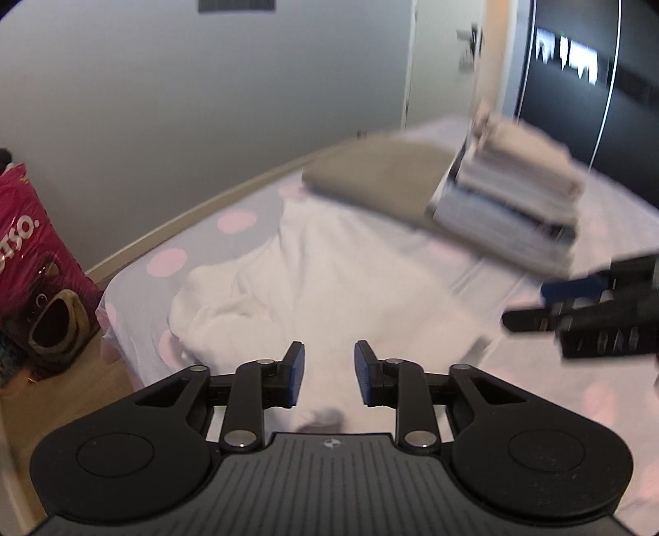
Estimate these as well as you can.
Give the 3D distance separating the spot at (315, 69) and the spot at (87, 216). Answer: 1.378 m
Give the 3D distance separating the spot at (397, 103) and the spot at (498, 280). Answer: 2.316 m
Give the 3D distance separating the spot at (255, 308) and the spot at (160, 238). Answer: 1.224 m
